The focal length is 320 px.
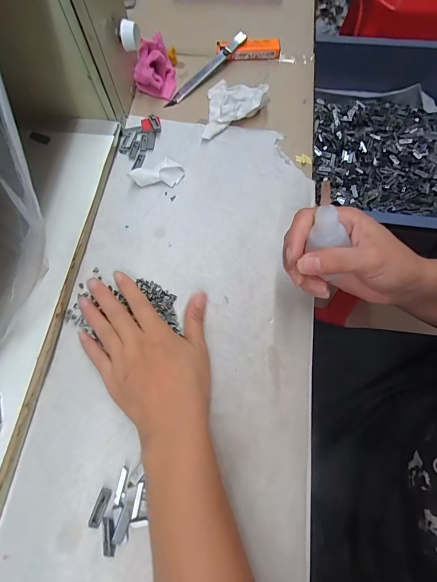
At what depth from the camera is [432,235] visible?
479 mm

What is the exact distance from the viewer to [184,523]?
0.174 m

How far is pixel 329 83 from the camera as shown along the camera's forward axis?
0.664 meters

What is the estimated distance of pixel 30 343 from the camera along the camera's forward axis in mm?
268

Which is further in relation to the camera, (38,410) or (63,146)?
(63,146)

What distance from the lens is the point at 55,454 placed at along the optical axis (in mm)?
254

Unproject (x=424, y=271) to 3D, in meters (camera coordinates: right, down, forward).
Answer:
(0.161, -0.015, 0.247)

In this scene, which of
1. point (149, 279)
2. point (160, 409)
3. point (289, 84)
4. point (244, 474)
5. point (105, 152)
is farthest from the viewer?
point (289, 84)

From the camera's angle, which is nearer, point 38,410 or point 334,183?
point 38,410

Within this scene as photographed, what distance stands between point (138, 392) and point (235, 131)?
29.8 cm

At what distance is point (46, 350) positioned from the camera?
268 millimetres

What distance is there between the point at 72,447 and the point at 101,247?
0.598 ft

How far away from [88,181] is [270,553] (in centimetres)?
35.9

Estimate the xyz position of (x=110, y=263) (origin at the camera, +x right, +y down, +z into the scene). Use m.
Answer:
(-0.106, -0.027, 0.310)

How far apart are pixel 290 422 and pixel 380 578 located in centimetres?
16.7

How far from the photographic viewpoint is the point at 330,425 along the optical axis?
337mm

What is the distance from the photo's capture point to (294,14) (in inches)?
17.92

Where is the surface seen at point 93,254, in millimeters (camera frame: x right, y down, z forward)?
(-125, -37, 317)

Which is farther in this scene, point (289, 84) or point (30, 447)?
point (289, 84)

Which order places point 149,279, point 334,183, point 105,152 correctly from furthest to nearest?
point 334,183 → point 105,152 → point 149,279

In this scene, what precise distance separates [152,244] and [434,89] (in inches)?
27.77

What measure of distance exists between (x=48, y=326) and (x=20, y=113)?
9.46 inches

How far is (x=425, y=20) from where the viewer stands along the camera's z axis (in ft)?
2.760
